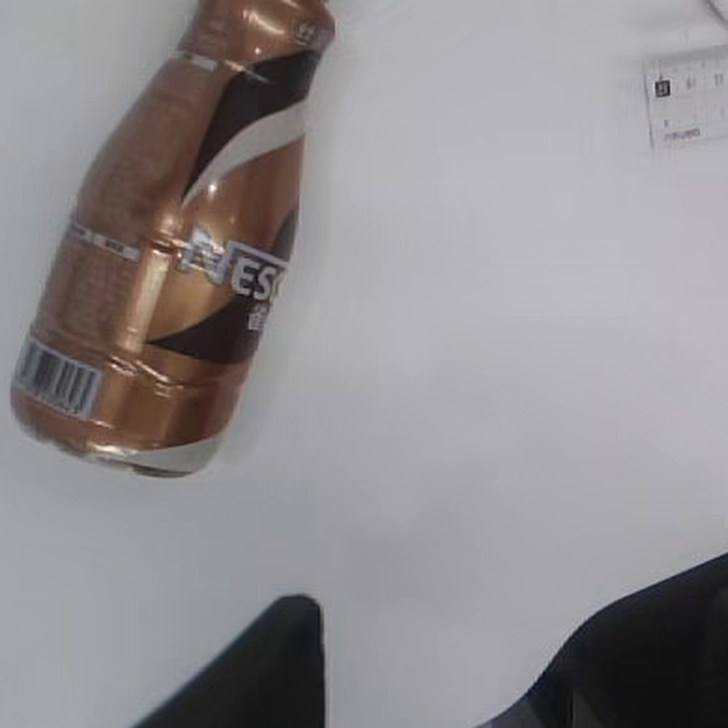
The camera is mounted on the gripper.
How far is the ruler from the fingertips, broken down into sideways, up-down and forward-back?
68 millimeters right, 63 millimeters up and 238 millimeters forward in the gripper frame.
